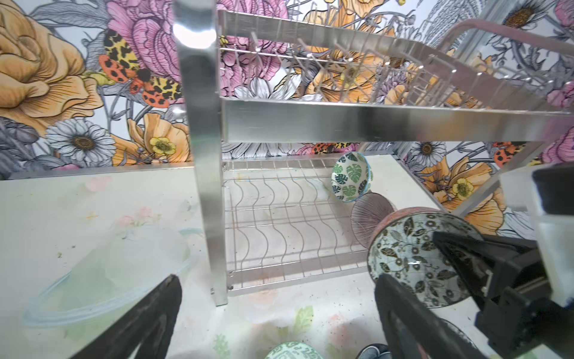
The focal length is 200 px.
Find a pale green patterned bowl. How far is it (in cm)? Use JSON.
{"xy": [351, 176], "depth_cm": 55.3}
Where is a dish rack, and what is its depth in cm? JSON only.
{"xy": [355, 48], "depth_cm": 38.4}
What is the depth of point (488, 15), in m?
0.523
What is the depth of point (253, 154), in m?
0.648
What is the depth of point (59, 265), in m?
0.359
